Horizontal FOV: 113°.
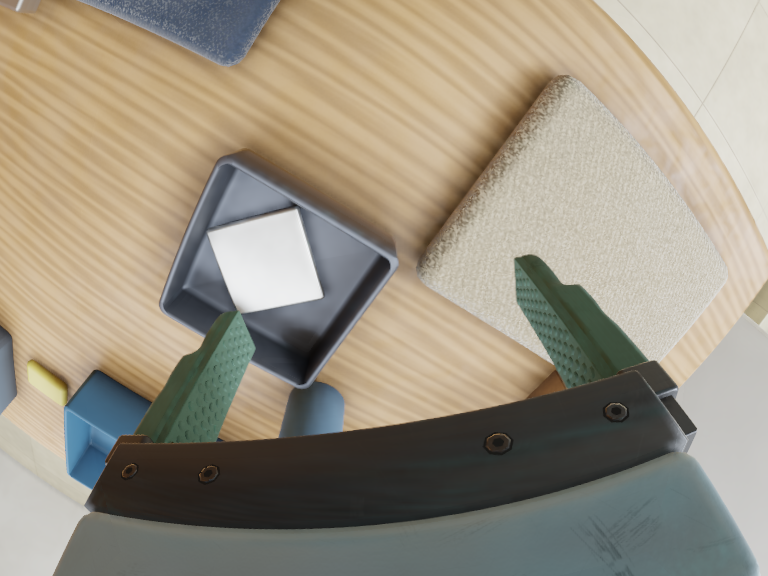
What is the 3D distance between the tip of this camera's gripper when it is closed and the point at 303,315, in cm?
22.6

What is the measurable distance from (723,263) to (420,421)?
456 mm

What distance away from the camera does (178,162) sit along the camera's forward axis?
30.1 centimetres

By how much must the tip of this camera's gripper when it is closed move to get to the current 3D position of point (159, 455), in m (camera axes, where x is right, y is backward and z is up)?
(-0.043, 0.087, -0.027)

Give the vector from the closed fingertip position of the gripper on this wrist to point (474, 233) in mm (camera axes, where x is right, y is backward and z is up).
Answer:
(74, -148, 50)

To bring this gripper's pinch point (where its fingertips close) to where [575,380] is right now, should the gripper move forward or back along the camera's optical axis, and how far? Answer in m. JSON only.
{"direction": "back", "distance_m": 0.058}

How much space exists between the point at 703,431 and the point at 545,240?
3.331 feet

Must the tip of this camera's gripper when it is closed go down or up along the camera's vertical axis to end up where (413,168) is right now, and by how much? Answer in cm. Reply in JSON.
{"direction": "up", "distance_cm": 10.6}

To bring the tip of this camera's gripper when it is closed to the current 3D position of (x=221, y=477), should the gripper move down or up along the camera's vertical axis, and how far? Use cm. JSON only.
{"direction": "down", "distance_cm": 2.6}

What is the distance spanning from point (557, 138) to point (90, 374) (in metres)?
0.574

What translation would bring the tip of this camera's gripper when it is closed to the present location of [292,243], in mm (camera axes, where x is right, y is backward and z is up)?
(-75, -172, 45)

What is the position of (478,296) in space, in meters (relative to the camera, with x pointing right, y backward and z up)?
(0.081, -0.326, -0.007)

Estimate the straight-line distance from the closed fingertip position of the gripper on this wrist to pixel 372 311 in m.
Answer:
0.220

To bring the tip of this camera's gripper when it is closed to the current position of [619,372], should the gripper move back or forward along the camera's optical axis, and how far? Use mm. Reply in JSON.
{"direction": "back", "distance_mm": 77}

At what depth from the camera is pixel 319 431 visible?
34.5 cm

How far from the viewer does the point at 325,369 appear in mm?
403

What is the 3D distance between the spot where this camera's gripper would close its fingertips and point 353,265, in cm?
19.4

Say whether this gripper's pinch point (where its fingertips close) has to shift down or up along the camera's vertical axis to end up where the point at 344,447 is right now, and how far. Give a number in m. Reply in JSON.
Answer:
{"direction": "down", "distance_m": 0.020}

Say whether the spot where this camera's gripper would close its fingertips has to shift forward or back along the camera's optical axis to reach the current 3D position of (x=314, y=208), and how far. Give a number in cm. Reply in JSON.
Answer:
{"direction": "forward", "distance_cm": 12.2}

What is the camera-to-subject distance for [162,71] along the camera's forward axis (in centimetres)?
26.2
